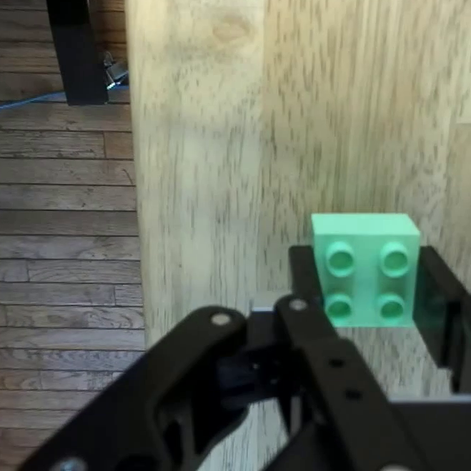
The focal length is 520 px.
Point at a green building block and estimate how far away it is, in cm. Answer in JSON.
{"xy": [366, 243], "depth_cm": 15.5}
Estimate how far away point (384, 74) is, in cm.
17.1
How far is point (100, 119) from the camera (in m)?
1.104
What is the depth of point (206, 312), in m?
0.121
